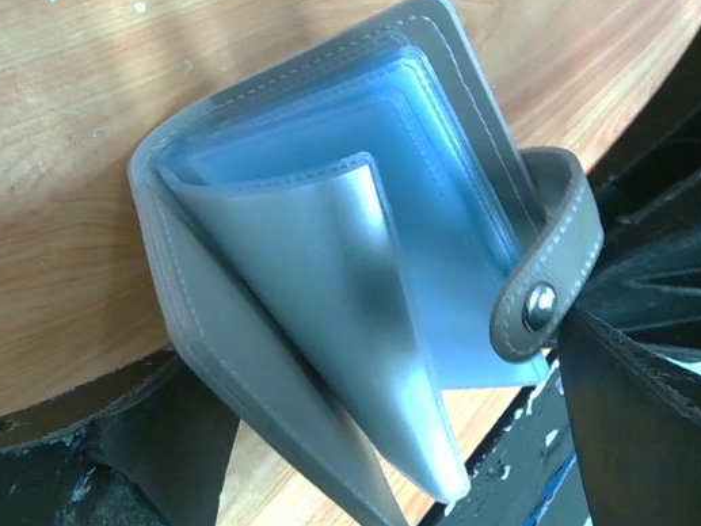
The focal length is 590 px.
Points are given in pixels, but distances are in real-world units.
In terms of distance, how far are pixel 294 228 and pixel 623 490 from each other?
7.4 centimetres

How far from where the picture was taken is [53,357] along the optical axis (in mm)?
135

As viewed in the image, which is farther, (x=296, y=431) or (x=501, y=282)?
(x=501, y=282)

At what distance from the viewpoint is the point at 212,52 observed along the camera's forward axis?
0.491 feet

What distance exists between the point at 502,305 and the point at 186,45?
0.327ft

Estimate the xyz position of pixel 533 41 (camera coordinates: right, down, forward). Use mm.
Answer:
(80, -97, 247)

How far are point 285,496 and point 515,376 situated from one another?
87 millimetres

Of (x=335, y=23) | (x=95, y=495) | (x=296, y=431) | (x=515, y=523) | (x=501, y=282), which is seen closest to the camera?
(x=95, y=495)

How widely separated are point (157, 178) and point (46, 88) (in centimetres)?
3.3

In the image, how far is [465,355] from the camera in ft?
0.450

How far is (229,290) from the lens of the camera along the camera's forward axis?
0.112 metres

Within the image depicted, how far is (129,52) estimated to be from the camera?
0.137 m

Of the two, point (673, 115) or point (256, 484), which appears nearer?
point (673, 115)

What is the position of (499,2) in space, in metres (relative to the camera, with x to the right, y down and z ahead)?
(0.060, -0.105, 0.227)

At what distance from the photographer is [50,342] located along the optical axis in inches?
5.28

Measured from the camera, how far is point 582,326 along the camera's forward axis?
0.126 m

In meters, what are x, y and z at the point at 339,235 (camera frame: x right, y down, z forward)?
(-0.002, -0.005, 0.101)

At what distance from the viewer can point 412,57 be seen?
107 mm

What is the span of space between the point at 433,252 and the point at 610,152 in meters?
0.058

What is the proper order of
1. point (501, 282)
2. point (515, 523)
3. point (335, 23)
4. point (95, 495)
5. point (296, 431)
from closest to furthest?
1. point (95, 495)
2. point (296, 431)
3. point (501, 282)
4. point (335, 23)
5. point (515, 523)

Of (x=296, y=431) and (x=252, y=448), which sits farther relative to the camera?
(x=252, y=448)

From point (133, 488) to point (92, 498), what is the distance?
0.037ft

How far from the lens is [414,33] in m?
0.112
